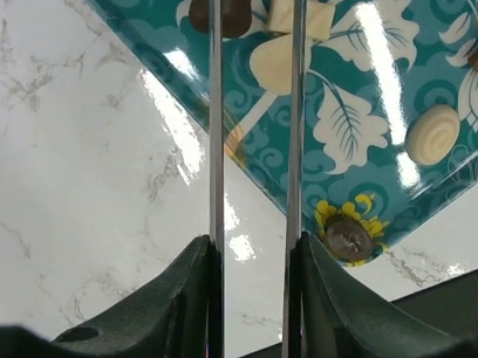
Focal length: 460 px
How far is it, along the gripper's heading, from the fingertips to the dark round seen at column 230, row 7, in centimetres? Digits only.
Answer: 14.6
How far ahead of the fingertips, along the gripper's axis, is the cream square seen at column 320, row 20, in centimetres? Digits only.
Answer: 14.8
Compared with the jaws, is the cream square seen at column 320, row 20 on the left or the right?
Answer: right
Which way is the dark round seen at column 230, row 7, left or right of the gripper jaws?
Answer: left
